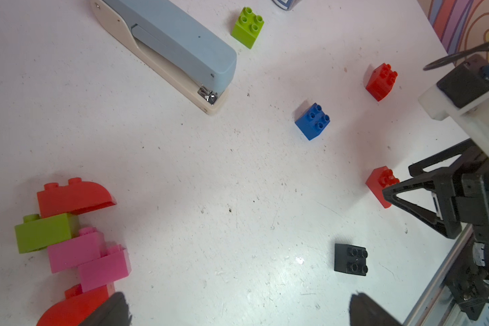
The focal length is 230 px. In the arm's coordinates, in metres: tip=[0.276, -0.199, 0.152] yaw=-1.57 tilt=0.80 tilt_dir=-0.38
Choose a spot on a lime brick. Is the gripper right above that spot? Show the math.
Lime brick: at (246, 30)
Going straight down, the gripper lands at: (184, 270)
Offset right in the image ≈ 0.059 m
Offset up in the image ≈ 0.266 m
Image right, in the arm's axes = (cos(yaw), sin(yaw)) = (cos(-1.57), sin(-1.57)) = (0.001, -1.000)
Image up, in the arm's axes = (-sin(yaw), cos(yaw)) = (1.000, 0.001)
Move = offset right × image right + offset up × image up = 0.059 × (0.001, -1.000) + 0.266 × (1.000, 0.001) = (0.266, -0.059) m
Goal = tip + move = (0.276, -0.199) + (0.266, -0.059) = (0.542, -0.258) m
Length of the move = √(0.266² + (-0.059)²) = 0.272 m
Lined up (within 0.02 m)? 0.272 ≥ 0.02, so no
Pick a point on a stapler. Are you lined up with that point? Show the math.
Stapler: at (186, 53)
Going straight down, the gripper lands at: (184, 270)
Offset right in the image ≈ -0.017 m
Offset up in the image ≈ 0.180 m
Image right, in the arm's axes = (cos(yaw), sin(yaw)) = (cos(-1.57), sin(-1.57)) = (0.001, -1.000)
Image up, in the arm's axes = (-sin(yaw), cos(yaw)) = (1.000, 0.001)
Move = offset right × image right + offset up × image up = -0.017 × (0.001, -1.000) + 0.180 × (1.000, 0.001) = (0.180, 0.017) m
Goal = tip + move = (0.276, -0.199) + (0.180, 0.017) = (0.456, -0.182) m
Length of the move = √(0.180² + 0.017²) = 0.181 m
Lined up (within 0.02 m)? 0.181 ≥ 0.02, so no
